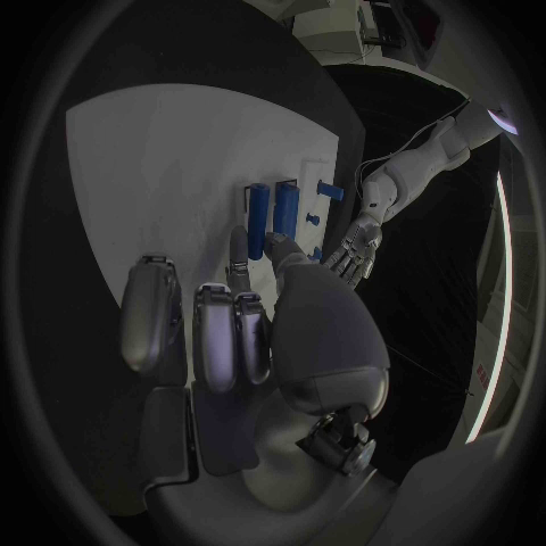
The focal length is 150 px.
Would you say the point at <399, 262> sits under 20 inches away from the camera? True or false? False
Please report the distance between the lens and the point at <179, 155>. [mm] Roughly 83 millimetres
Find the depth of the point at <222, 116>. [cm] Roughly 9.4 centimetres
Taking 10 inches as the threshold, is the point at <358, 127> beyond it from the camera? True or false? True
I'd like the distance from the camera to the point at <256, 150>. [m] Roughly 0.131 metres
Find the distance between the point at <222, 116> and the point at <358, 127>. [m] Roughly 0.531 metres
